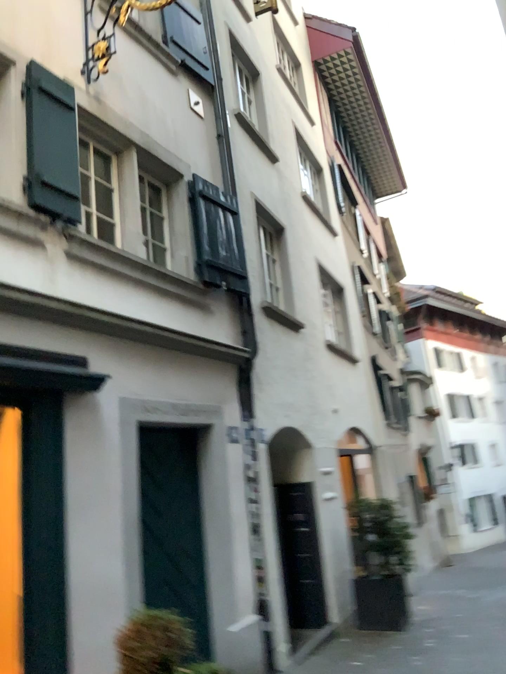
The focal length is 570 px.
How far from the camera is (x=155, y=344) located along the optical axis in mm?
4676

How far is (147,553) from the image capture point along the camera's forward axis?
402 cm

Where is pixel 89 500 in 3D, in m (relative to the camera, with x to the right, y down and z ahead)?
(-1.06, 1.12, 3.71)

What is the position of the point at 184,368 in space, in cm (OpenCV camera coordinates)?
(-59, 34, 496)

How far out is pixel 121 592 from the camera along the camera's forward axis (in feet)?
12.4

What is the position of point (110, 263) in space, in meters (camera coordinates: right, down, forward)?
(-1.10, -0.52, 4.40)

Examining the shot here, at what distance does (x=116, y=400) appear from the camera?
162 inches

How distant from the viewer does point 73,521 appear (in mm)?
3580

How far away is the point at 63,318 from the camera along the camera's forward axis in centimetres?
383

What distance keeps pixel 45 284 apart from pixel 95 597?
2.04m

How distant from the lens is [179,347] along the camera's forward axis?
4.94 m

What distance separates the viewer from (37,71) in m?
4.08

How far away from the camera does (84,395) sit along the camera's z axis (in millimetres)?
3854

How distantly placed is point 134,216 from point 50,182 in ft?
3.75

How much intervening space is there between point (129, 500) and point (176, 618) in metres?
0.98
